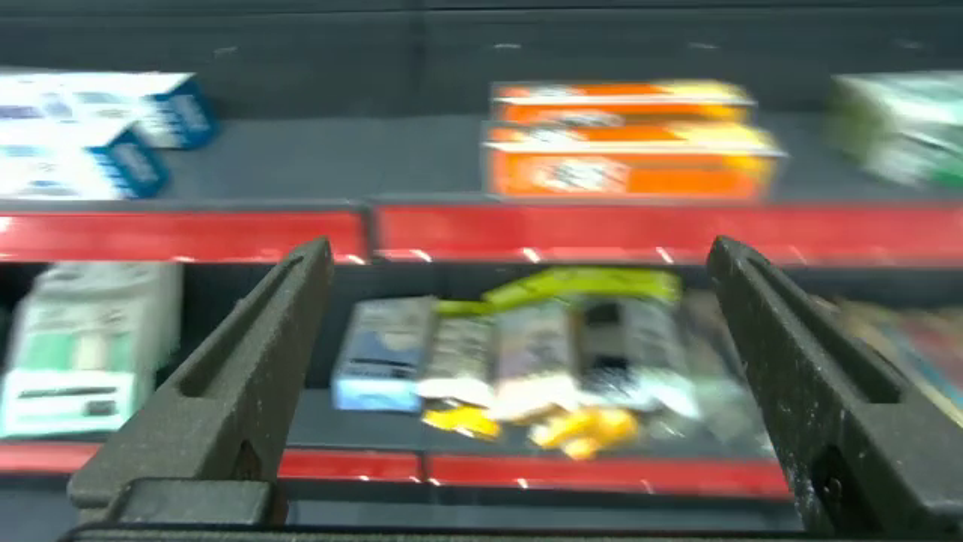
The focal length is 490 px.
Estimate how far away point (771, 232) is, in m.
0.36
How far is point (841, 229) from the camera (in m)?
0.36
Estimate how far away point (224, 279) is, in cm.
86.1
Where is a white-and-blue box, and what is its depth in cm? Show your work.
Pixel: (388, 336)
Endpoints: (373, 410), (393, 300)
Span in pixels = √((393 - 373)² + (410 - 300)²) = 112 px
Actual span ≈ 17.6 cm
Depth = focal length · actual span / span in pixels = 490 · 17.6 / 112 = 77.0 cm
